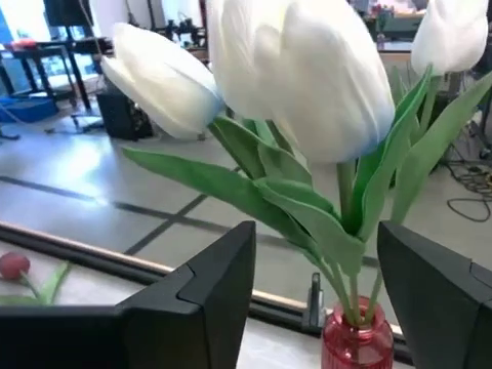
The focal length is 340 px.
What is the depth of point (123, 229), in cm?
206.9
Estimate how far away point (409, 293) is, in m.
0.085
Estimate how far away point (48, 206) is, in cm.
236.1
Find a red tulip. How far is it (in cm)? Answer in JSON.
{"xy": [13, 264], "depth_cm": 45.2}
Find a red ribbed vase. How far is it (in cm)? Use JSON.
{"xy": [358, 347], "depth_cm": 21.2}
